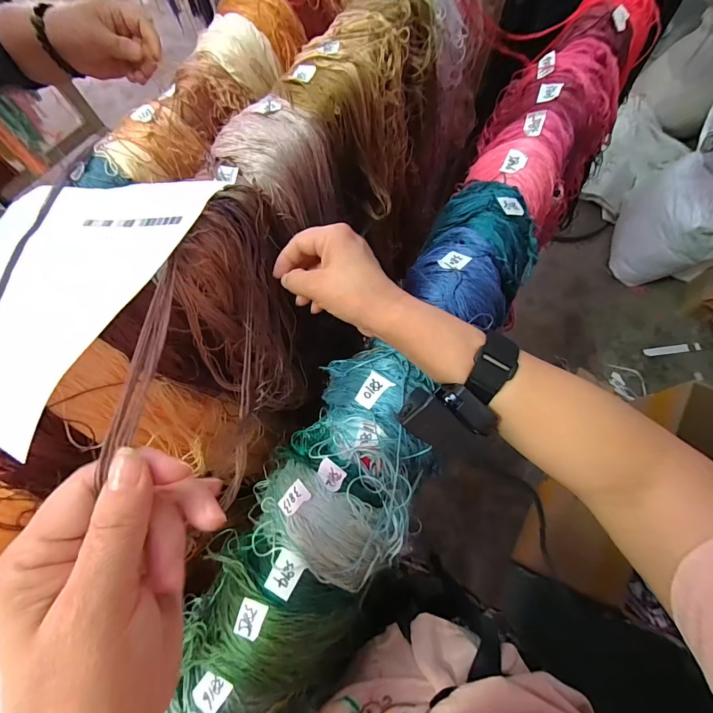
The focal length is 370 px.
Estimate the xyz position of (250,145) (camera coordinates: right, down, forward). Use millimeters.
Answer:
(-85, -170, 297)

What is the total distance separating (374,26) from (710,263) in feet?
4.192

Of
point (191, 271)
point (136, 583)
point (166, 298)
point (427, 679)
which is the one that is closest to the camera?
point (136, 583)

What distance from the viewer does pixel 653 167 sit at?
1.280 m

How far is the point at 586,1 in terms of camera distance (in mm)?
398

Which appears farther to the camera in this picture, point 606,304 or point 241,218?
point 606,304

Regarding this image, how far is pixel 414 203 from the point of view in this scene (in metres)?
0.551

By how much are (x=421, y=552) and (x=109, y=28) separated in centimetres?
134.7

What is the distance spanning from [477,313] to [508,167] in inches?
5.88

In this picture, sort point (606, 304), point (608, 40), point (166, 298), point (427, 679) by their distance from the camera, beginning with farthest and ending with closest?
1. point (606, 304)
2. point (608, 40)
3. point (427, 679)
4. point (166, 298)

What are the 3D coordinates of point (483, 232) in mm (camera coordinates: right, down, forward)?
(113, -111, 330)

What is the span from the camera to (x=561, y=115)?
35.7cm

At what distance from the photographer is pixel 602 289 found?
4.094 ft

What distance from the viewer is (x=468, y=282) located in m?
0.316

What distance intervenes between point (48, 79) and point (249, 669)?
2.328 feet

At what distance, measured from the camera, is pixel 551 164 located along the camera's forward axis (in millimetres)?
354

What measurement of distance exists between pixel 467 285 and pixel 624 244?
124.6 cm

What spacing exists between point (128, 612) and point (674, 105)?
168.5 cm

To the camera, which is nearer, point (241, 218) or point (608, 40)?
point (241, 218)

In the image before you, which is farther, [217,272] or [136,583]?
[217,272]

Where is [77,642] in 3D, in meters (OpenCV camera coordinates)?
(-0.086, 0.088, 0.114)

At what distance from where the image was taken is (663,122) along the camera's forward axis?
1.192 m

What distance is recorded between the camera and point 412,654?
34.7 cm
